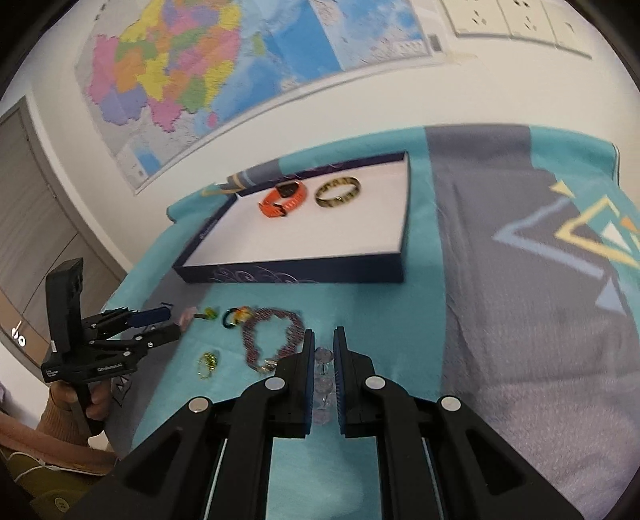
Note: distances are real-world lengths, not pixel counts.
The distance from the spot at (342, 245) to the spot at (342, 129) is 23.1 cm.
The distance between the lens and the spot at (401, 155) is 26.8 cm.
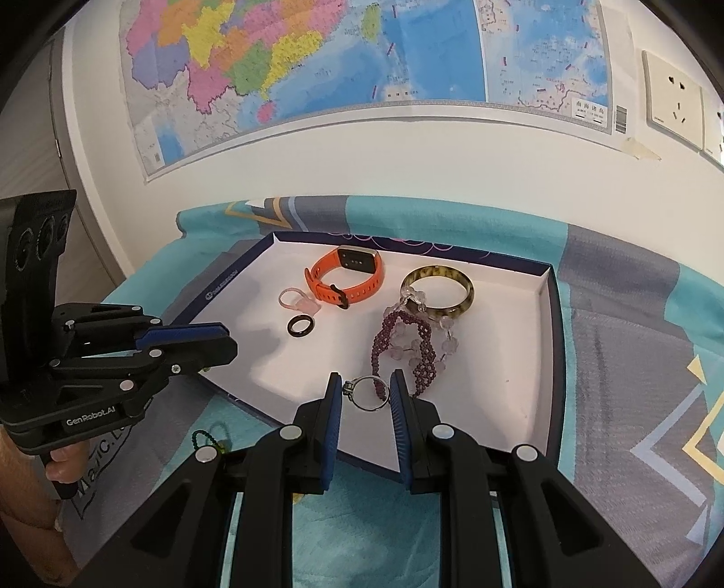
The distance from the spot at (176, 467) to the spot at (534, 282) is 31.8 cm.
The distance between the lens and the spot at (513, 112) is 18.4 cm.
